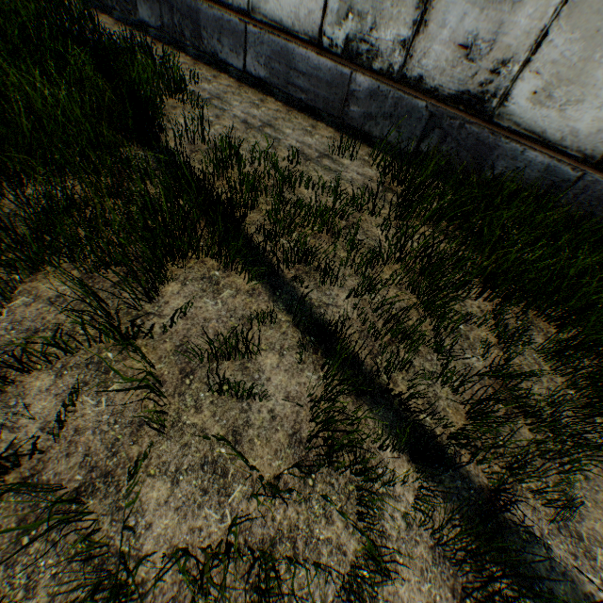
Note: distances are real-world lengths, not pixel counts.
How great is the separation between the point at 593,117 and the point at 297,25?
12.2 ft

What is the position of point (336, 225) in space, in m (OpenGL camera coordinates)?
(0.35, 0.75, -2.98)

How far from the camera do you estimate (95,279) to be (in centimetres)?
235

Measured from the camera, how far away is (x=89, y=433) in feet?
5.71

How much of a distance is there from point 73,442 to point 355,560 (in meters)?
1.69

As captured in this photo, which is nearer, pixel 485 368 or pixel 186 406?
pixel 186 406

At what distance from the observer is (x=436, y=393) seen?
90.5 inches

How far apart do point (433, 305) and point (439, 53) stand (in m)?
2.98

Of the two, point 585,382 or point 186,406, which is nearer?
point 186,406

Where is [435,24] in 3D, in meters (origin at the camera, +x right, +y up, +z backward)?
(1.49, 3.06, -3.34)

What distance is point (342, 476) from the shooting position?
1848 millimetres

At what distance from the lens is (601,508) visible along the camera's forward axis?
2.01 m

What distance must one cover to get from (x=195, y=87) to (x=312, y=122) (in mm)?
1892

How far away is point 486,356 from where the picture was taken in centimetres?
245

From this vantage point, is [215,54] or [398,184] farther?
[215,54]

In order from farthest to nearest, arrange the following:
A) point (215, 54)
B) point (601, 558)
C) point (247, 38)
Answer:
point (215, 54) > point (247, 38) > point (601, 558)

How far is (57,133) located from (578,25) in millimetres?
4989

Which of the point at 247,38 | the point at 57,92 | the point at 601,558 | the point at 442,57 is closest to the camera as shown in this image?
the point at 601,558

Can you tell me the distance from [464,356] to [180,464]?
7.49 feet

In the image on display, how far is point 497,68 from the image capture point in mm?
3275

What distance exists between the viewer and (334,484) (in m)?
1.81

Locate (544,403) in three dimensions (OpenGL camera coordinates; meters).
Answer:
(1.95, -0.82, -2.42)

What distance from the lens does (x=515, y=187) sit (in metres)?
3.48
